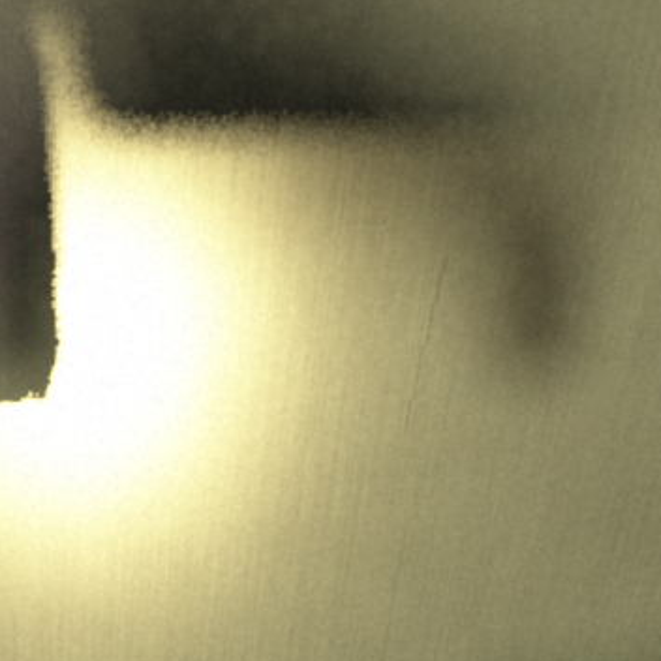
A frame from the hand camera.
* **in-plane offset from the gripper axis to the point at <359, 628>:** 0.9 cm right, then 2.7 cm down
* **distance from fingertips to the point at <312, 614>:** 4.2 cm
